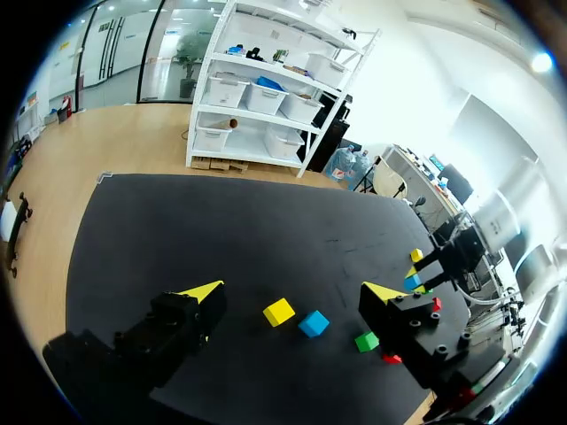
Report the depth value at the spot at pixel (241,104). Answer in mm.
The depth is 1253 millimeters.
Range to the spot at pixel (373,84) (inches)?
The camera is 65.8 inches from the spot at pixel (373,84).
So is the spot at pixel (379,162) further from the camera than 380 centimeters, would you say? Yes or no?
no
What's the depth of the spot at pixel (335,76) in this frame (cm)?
I'd say 112.4 centimeters.
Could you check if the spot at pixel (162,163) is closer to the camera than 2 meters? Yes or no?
yes
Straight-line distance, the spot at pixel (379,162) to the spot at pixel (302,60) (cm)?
125.9 centimeters or so.
